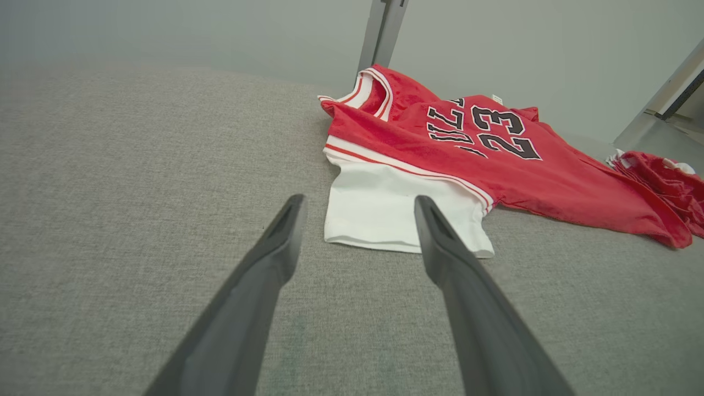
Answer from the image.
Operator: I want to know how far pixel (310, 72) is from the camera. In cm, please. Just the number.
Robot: 66.1
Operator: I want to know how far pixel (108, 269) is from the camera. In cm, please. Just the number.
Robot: 14.1
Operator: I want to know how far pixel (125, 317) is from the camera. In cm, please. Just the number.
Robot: 12.8
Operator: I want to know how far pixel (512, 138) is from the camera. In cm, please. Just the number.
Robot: 35.6
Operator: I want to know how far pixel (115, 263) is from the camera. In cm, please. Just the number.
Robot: 14.4
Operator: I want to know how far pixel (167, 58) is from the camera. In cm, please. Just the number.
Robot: 58.7
